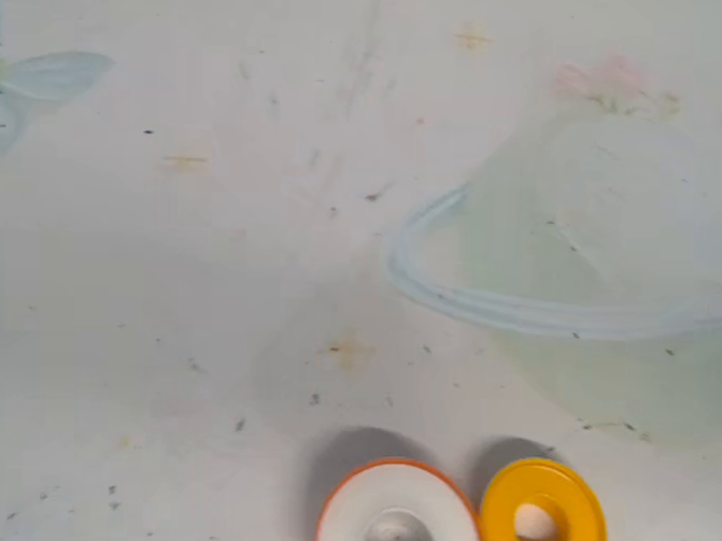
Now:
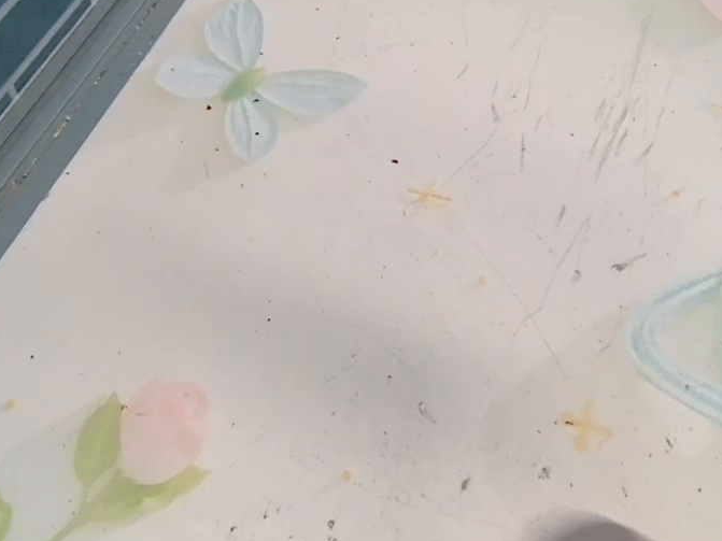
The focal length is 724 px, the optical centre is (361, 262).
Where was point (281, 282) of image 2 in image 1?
[40, 270]
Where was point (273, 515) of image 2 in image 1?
[51, 494]
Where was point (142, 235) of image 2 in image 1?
out of view
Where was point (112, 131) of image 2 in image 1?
out of view
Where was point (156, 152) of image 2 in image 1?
out of view
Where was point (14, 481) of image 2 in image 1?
out of view
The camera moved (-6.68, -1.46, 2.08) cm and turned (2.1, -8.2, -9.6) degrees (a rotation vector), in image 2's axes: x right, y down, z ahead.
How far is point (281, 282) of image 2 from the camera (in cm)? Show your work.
Same point in image 1: (40, 270)
Lens distortion: small
Corrected for the turn = (40, 270) rotated by (-2.1, 8.2, 9.6) degrees = (158, 253)
Shift in x = 158 - 281 = -123 px
Pixels from centre = 158 - 361 = -203 px
Depth = (focal length * move right - pixels from centre * move ahead) / shift = (724 * (-6.68) - (-203) * 2.08) / (-123) = (-4836.32 - (-422.24)) / (-123) = -4414.08 / (-123) = 35.9 cm
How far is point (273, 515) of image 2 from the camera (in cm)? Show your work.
Same point in image 1: (51, 494)
Lens distortion: small, but non-square pixels can throw off triangulation
Estimated depth ~ 31.2 cm
